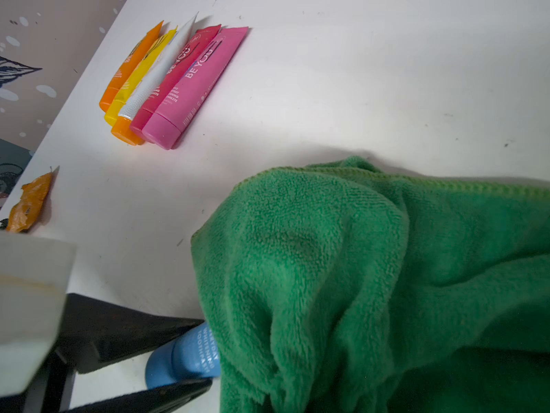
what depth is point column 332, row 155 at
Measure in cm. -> 15.8 cm
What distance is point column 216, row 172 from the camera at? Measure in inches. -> 8.2 in
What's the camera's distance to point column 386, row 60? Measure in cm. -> 16.1 cm
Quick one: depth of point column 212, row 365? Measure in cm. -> 13.1 cm
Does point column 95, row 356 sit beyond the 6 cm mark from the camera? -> yep
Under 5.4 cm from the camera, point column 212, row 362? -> nope
